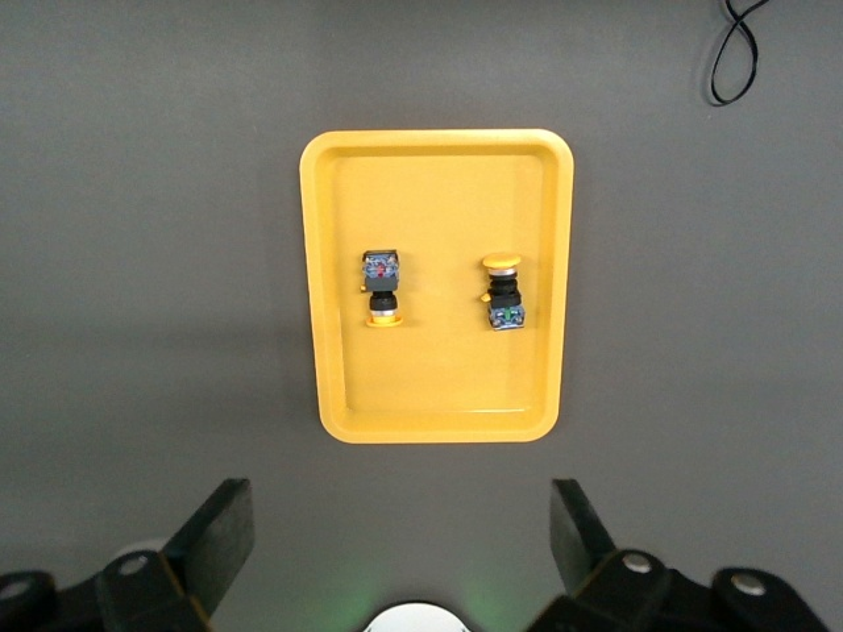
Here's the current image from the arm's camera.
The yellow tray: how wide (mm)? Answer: It measures about 263 mm.
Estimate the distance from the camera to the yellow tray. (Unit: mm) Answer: It's about 523 mm away.
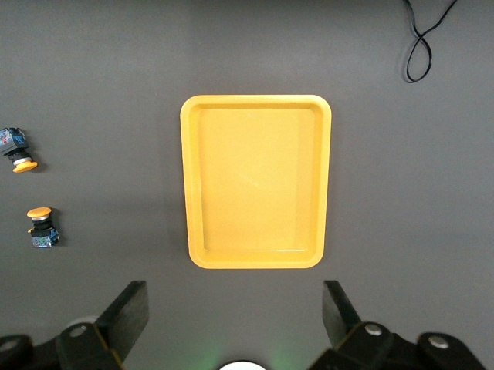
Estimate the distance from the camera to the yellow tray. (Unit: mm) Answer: It's about 561 mm away.
